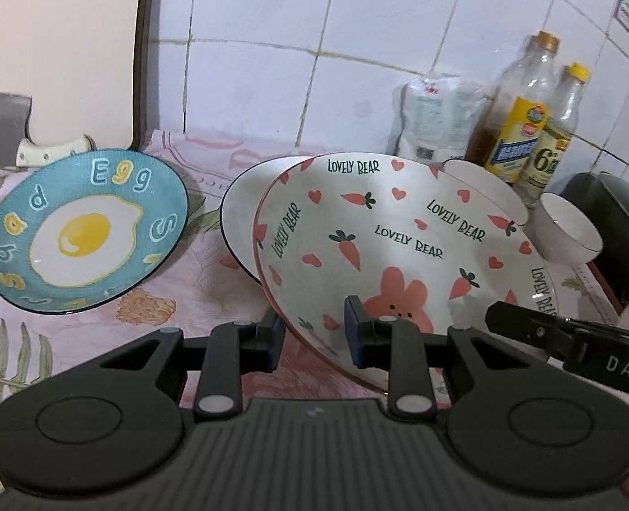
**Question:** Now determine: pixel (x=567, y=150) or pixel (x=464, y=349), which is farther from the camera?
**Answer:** pixel (x=567, y=150)

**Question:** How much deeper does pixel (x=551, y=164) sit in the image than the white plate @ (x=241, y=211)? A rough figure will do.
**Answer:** approx. 13 centimeters

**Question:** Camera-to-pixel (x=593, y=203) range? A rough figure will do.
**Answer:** approx. 41 centimeters

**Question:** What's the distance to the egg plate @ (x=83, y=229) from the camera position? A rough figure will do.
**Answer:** approx. 24 centimeters

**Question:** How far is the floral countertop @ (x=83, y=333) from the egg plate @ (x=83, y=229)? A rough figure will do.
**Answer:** approx. 10 centimeters

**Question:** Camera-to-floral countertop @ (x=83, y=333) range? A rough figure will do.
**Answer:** approx. 19 centimeters

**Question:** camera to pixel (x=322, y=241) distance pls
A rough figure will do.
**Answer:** approx. 19 centimeters

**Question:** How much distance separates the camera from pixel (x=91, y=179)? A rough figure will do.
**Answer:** approx. 28 centimeters

